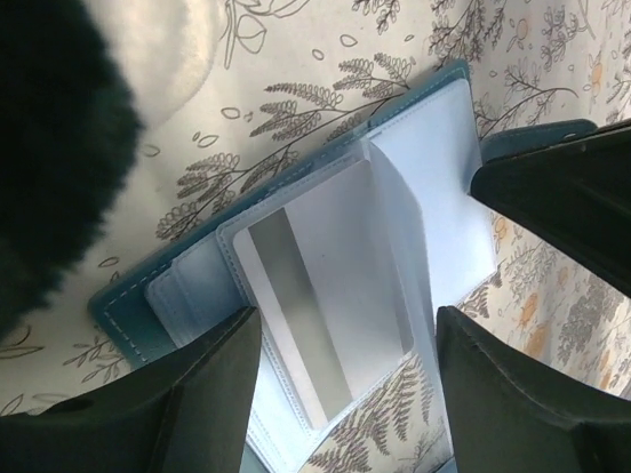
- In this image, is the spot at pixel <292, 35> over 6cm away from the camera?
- Yep.
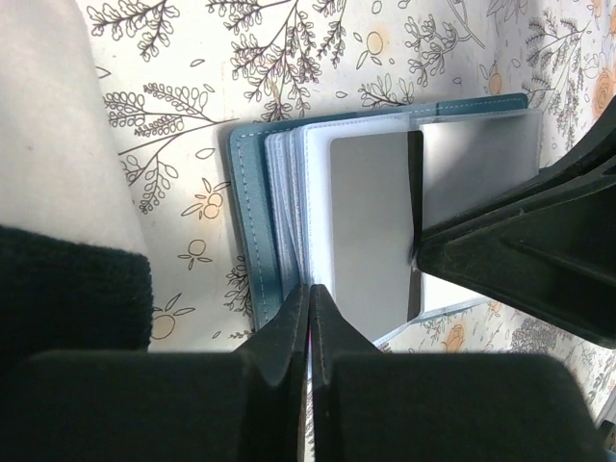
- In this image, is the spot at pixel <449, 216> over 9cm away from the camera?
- Yep.
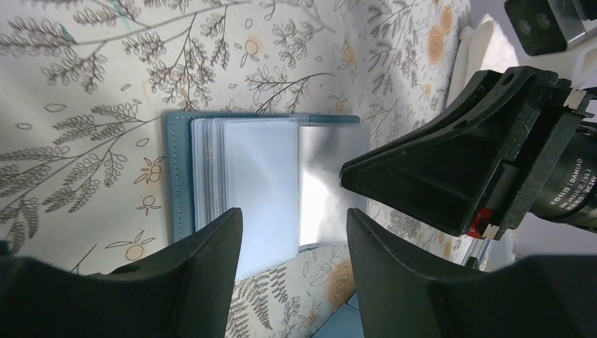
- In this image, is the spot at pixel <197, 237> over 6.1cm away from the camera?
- Yep.
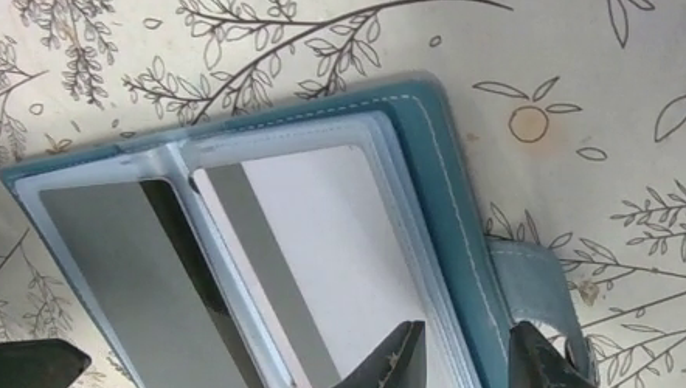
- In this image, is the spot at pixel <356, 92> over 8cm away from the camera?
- Yep.
